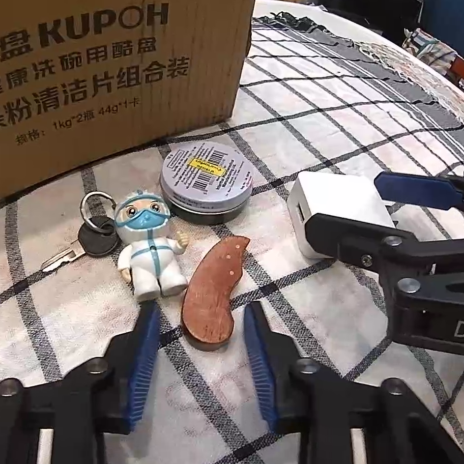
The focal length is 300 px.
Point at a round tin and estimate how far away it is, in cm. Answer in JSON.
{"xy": [206, 182], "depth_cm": 15.1}
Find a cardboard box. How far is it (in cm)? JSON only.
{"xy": [47, 62], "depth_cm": 11.0}
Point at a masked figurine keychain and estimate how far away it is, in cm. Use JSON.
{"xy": [148, 244], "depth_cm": 12.8}
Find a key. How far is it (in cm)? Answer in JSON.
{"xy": [79, 248], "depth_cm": 14.2}
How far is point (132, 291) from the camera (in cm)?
13.4
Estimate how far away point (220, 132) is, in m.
0.208
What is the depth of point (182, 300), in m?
0.134
